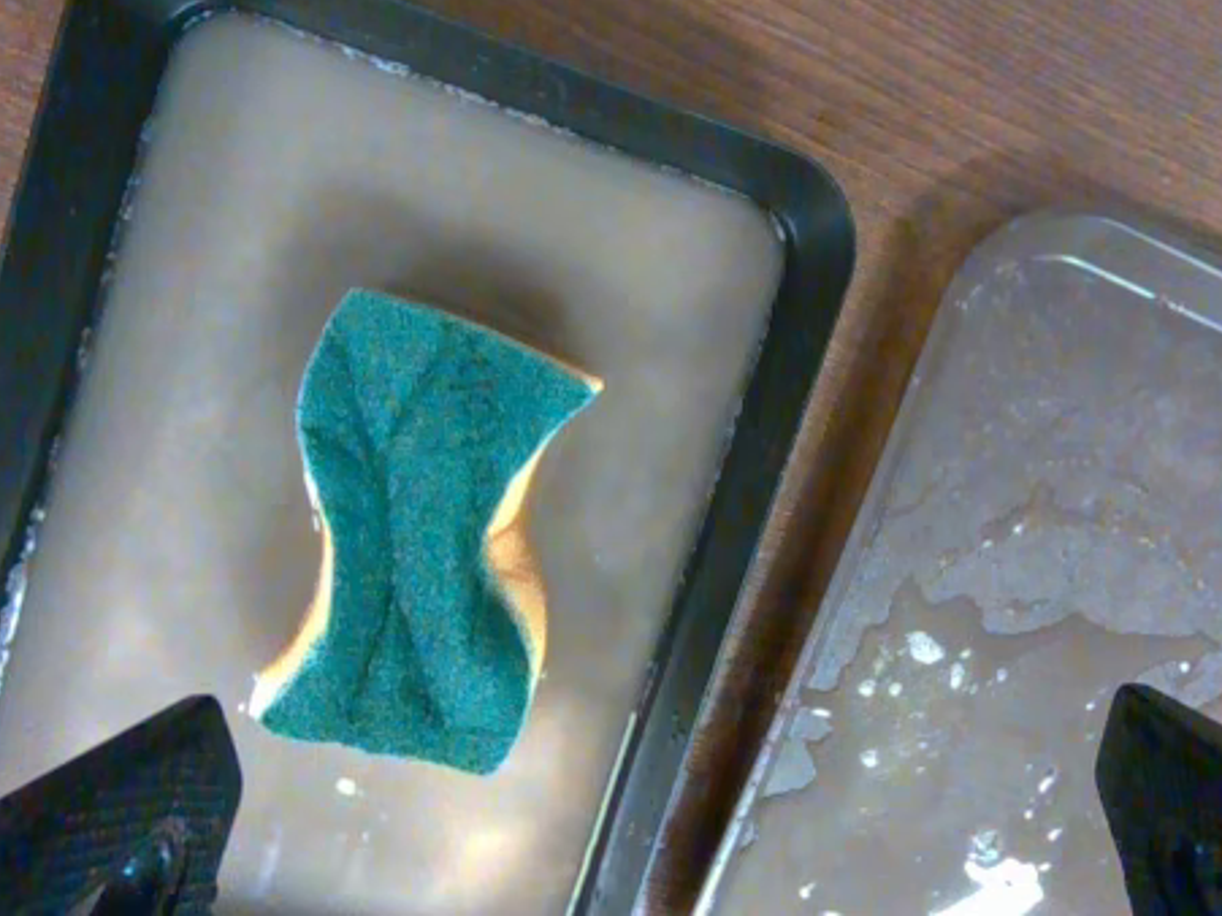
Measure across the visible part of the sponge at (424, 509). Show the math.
Real size ≈ 11.3 cm
Endpoints: (376, 752), (463, 321)
Size in the image = √((463 - 376)² + (752 - 321)²) = 440 px
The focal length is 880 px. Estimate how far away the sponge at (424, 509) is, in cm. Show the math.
Distance = focal length · real size / size in the image = 880 · 11.3 / 440 = 22.6 cm
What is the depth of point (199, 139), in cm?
22.9
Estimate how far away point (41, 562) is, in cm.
23.4
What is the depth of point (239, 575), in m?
0.244
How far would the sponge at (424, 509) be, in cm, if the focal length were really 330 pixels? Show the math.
Distance = focal length · real size / size in the image = 330 · 11.3 / 440 = 8.5 cm
